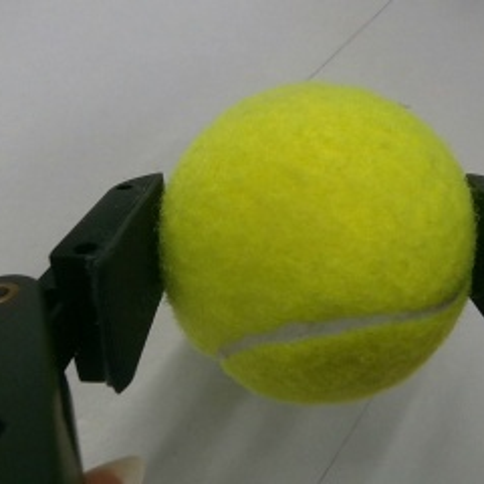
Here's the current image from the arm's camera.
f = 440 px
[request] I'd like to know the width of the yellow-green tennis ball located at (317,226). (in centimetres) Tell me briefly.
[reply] Looks like 6 cm.
